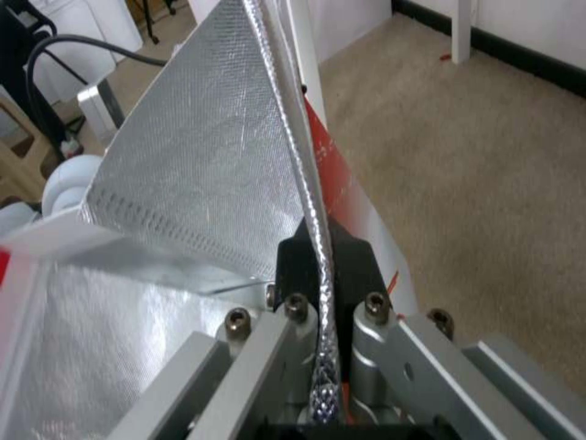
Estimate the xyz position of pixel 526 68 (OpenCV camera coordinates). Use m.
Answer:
(0.674, -0.334, 0.852)

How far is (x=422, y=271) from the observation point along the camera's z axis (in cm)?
63.4

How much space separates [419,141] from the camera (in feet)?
2.82

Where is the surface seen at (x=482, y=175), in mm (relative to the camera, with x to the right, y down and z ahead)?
(463, -84, 725)

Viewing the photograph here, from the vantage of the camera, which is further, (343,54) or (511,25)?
(343,54)

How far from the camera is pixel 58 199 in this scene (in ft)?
1.11

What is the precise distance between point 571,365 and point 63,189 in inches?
29.64

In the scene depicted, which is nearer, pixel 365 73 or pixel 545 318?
pixel 545 318

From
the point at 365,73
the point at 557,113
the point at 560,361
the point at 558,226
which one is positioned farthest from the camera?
the point at 365,73

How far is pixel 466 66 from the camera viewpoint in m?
0.96

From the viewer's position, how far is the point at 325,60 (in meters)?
1.31

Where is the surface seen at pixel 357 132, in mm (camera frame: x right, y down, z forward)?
(206, -218, 975)

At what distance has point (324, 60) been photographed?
1.31 metres

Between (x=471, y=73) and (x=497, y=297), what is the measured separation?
618 mm

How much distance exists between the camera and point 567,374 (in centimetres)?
46.5

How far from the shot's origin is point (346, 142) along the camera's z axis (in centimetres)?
96.7

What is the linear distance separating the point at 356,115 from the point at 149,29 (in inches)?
92.72

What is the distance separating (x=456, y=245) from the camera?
0.65 meters

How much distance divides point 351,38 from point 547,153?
2.804 ft

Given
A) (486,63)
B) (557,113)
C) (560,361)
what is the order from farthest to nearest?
(486,63) > (557,113) > (560,361)

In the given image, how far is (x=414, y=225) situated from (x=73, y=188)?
65.9cm

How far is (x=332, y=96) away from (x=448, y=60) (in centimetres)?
41.0
